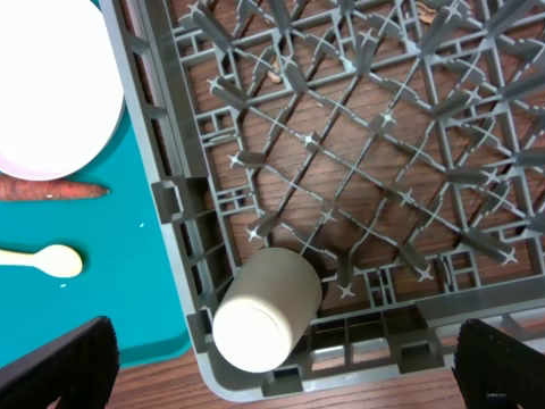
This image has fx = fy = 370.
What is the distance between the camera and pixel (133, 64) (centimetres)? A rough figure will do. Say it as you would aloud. Twenty-six centimetres.
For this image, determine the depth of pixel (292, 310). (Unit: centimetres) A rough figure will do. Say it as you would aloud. Twenty-five centimetres.
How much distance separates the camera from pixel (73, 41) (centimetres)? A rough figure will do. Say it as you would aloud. Thirty-six centimetres.
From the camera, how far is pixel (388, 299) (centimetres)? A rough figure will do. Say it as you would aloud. Thirty-two centimetres.
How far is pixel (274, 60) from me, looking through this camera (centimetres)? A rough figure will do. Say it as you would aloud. Thirty-two centimetres.
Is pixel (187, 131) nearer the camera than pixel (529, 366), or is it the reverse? Pixel (529, 366).
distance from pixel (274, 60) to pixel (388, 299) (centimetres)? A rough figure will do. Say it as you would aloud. Twenty-three centimetres.
